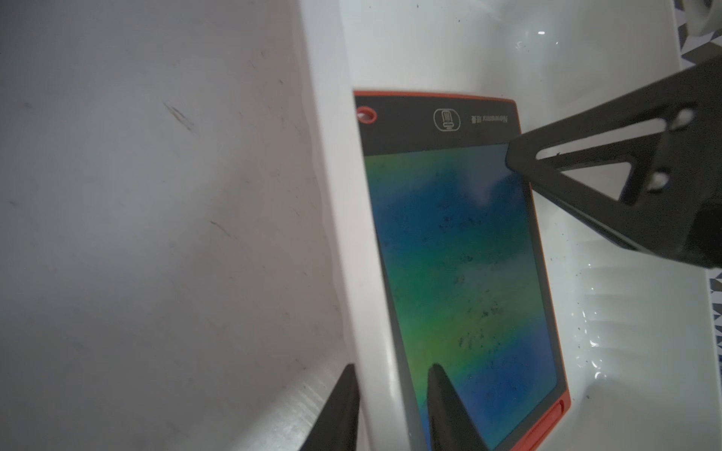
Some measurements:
teleop check: sideways distance from claw to the tablet at 455,217?
A) right: 3.9 cm B) left: 3.9 cm
=> A
How far ahead of the fingertips is the tablet at 455,217, measured along the gripper's pointing direction?
A) 5.7 cm B) 2.8 cm C) 0.7 cm D) 1.4 cm
=> A
How much up-down offset separates the tablet at 455,217 from the TCP's approach line in the tool frame?
A) up: 3.9 cm B) down: 3.9 cm
=> A
